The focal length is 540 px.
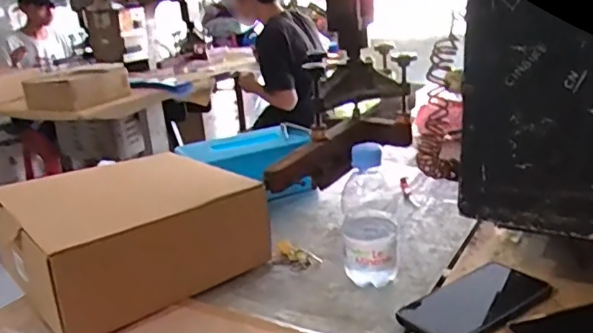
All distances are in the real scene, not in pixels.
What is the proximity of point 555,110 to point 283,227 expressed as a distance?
43.5 centimetres

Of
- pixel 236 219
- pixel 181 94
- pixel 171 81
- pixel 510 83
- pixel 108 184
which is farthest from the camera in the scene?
pixel 171 81

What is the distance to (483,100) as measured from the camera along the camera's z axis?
455 mm

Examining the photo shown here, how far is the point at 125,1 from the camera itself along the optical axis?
85.11 inches

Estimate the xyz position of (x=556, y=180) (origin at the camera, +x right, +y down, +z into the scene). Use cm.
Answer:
(21.4, 1.2, 44.5)

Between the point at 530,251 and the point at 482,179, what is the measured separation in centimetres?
23.5

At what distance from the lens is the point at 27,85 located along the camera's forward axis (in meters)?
1.773

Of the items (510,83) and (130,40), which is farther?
(130,40)

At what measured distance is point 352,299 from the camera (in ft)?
1.940

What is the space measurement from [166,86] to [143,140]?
0.954 ft

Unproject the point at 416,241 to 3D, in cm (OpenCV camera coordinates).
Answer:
(15.7, 9.8, 70.8)

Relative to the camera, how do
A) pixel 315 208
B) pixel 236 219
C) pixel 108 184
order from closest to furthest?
1. pixel 236 219
2. pixel 108 184
3. pixel 315 208

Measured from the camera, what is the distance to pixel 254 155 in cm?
85.9

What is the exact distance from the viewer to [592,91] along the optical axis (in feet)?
1.343

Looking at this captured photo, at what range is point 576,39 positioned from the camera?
1.312 feet

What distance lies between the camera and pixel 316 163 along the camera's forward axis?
73.1cm

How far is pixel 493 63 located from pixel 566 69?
54 mm

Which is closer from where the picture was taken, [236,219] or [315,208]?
[236,219]

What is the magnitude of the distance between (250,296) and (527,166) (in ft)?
1.081

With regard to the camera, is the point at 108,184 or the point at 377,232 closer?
the point at 377,232

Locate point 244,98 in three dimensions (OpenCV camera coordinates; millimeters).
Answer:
(-252, -329, 2620)

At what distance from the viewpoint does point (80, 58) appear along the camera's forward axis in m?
2.647

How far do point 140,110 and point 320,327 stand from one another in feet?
5.633
